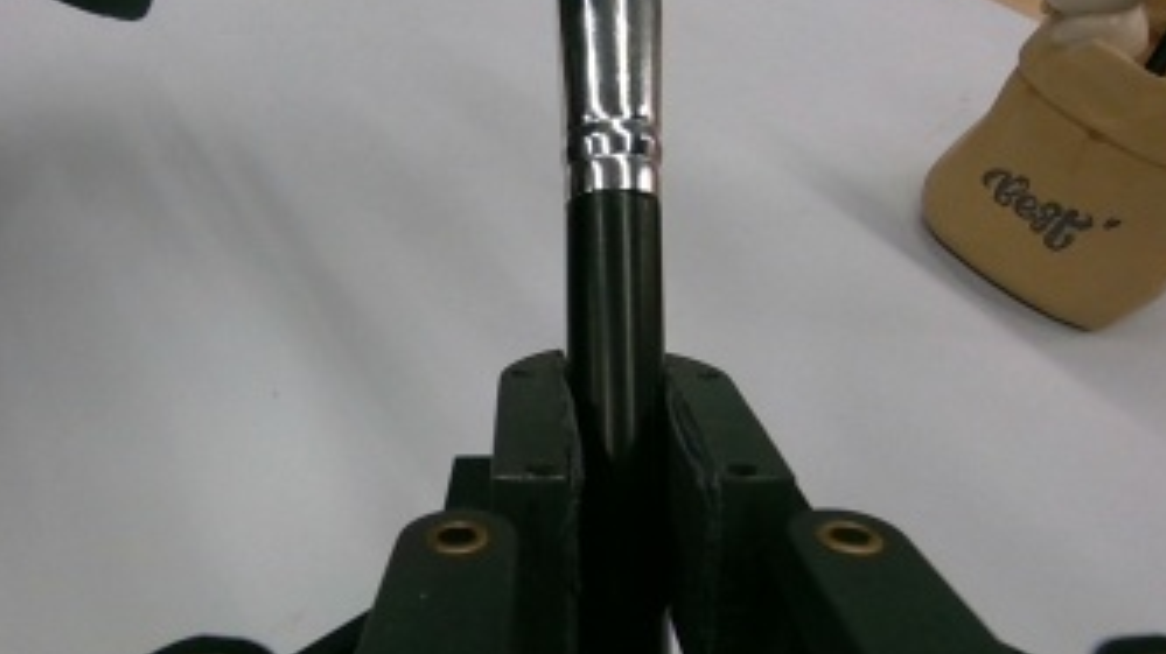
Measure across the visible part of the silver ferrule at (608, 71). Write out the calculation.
Actual size ≈ 1.0 cm
Endpoints: (565, 73), (660, 69)
Size in the image = √((660 − 565)² + (73 − 69)²) = 95 px
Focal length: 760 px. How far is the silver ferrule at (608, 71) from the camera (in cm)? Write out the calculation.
Distance = focal length × actual size ÷ size in the image = 760 × 1.0 ÷ 95 = 8.0 cm
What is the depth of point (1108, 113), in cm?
20.1
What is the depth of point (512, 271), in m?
0.243
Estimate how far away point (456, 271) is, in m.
0.242
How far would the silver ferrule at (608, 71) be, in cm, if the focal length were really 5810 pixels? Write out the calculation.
Distance = focal length × actual size ÷ size in the image = 5810 × 1.0 ÷ 95 = 61.2 cm
